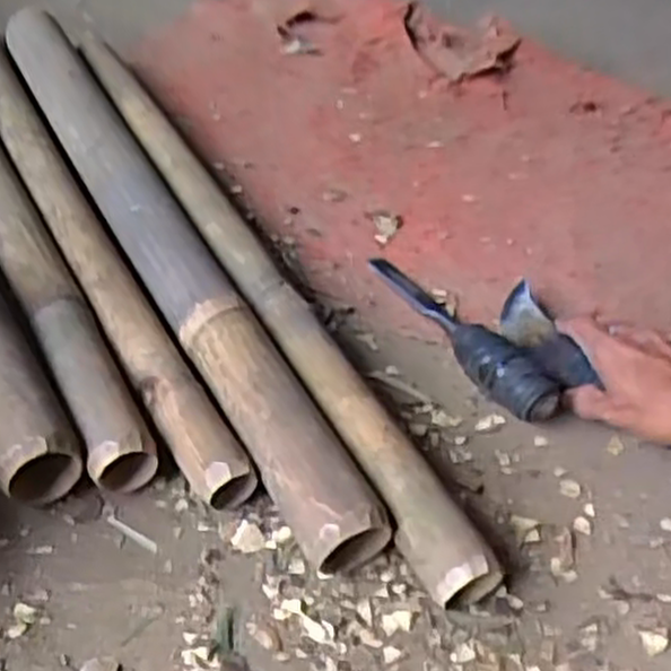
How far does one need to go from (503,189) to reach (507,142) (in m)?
0.074

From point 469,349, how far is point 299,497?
18.8 cm

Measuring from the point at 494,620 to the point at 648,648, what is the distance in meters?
0.088

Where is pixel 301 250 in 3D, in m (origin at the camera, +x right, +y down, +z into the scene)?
(-0.029, -0.068, 0.737)

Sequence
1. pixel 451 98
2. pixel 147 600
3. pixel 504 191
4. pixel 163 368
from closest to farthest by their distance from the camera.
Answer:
1. pixel 147 600
2. pixel 163 368
3. pixel 504 191
4. pixel 451 98

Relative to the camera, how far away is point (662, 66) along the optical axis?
3.288 ft

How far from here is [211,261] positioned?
648 mm

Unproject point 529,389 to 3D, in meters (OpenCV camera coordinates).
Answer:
(0.127, 0.036, 0.608)

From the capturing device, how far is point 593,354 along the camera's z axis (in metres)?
0.595

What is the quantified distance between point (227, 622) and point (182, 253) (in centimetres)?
26.8

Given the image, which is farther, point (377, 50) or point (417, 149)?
point (377, 50)

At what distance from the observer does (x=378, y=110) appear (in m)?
0.896

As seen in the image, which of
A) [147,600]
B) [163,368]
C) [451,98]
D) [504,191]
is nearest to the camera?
[147,600]

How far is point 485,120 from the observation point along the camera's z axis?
884 mm

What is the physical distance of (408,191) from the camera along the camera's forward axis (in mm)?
797

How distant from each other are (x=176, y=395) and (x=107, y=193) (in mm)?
222

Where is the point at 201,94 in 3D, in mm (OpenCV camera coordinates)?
(-131, -233, 890)

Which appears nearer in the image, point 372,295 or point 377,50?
point 372,295

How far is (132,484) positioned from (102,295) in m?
0.147

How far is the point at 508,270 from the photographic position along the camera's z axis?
2.391ft

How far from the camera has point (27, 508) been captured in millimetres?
527

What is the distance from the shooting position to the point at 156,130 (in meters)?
0.769

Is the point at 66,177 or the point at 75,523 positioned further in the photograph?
the point at 66,177
